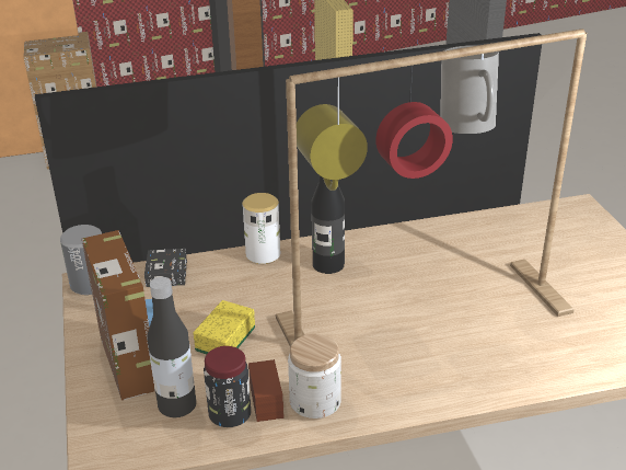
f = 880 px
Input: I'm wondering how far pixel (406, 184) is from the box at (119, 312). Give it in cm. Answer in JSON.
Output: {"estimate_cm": 100}
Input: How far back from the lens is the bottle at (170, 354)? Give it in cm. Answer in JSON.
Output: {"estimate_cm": 126}
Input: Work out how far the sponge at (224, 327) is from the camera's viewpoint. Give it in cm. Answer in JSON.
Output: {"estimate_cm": 144}
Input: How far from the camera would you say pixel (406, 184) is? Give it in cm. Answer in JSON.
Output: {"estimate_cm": 210}
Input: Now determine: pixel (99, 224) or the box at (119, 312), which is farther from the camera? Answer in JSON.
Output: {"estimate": "pixel (99, 224)"}
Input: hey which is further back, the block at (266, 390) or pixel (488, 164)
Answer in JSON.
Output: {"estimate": "pixel (488, 164)"}
